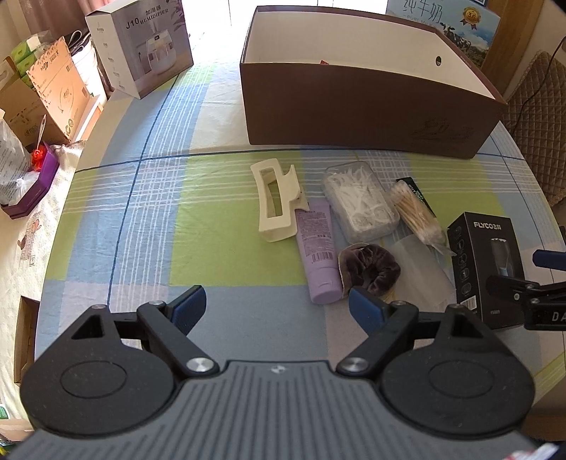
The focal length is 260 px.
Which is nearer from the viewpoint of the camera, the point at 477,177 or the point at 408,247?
the point at 408,247

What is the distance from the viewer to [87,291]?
23.2 centimetres

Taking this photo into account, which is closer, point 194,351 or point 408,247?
point 194,351

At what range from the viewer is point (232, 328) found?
0.727 ft

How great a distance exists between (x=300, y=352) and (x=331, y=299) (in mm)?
55

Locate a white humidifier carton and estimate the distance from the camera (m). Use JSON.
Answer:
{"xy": [142, 46], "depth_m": 0.315}

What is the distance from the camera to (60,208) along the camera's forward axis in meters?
0.61

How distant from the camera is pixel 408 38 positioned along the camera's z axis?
357 mm

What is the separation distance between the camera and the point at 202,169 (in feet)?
1.02

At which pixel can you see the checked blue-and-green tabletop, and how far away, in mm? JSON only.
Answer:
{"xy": [149, 219], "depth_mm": 277}

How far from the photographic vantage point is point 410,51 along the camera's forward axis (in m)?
0.38

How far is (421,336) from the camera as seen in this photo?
86 mm

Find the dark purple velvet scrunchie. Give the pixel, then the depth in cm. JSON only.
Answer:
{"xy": [370, 271], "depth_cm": 21.3}

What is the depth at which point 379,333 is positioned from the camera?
7.5 centimetres

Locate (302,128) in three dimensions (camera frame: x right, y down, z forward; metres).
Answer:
(0.029, -0.114, 0.299)

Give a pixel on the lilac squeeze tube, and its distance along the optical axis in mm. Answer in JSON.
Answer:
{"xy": [317, 253], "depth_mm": 230}

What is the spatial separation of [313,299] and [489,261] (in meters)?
0.18

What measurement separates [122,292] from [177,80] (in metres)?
0.38

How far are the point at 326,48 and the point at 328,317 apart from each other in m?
0.45

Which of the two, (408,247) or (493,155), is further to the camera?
(493,155)

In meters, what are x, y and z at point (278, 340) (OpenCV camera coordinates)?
(0.001, 0.101, 0.217)
